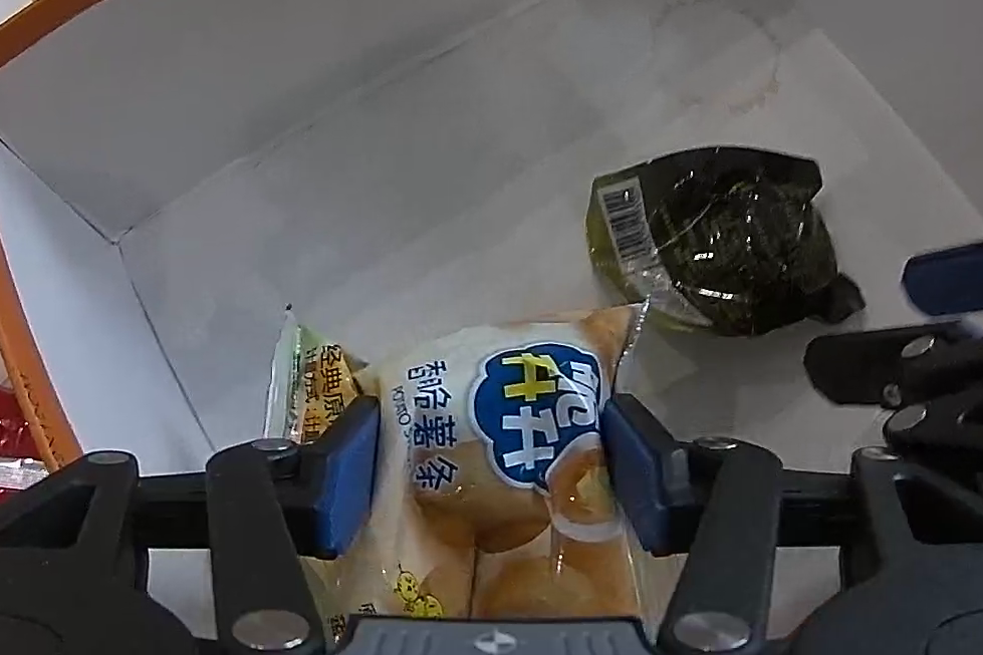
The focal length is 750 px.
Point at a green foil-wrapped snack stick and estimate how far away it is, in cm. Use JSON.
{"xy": [716, 237], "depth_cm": 23.0}
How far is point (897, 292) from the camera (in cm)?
25.2
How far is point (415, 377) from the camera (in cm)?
14.3
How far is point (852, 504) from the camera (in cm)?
8.6
